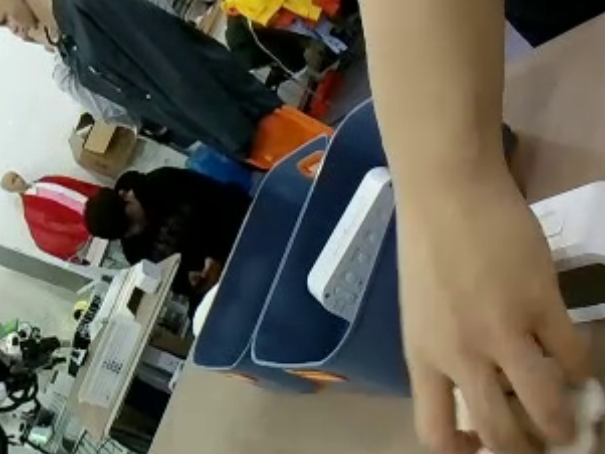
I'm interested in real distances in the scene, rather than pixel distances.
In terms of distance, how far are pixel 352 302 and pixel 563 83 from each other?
268 millimetres

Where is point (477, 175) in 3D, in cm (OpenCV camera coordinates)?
(8.4, -2.6, 34.3)

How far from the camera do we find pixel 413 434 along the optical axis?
1.840 feet

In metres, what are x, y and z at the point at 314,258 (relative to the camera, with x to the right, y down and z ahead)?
(0.012, 0.031, 0.731)

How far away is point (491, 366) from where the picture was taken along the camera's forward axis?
33.9 cm

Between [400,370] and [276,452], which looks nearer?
[400,370]

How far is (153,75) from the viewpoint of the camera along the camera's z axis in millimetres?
1880

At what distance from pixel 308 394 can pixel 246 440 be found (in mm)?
140

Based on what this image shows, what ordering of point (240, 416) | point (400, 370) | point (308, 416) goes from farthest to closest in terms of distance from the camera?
point (240, 416)
point (308, 416)
point (400, 370)

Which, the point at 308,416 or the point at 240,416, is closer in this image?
the point at 308,416

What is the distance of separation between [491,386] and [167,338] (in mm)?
2028

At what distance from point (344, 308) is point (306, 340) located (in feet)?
0.253

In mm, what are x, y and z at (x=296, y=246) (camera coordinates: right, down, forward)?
(-6, 19, 726)

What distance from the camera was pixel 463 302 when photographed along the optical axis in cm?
33.6

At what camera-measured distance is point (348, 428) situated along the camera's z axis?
656 mm

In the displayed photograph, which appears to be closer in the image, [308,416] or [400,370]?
[400,370]

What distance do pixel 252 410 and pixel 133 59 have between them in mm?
1257

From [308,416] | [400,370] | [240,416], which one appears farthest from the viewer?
[240,416]

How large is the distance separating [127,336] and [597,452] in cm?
190.0

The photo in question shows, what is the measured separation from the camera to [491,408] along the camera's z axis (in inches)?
13.29

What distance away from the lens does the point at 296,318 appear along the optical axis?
71.1 centimetres

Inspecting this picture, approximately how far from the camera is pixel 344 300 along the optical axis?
2.144ft

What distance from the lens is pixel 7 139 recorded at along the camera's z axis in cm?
361.9
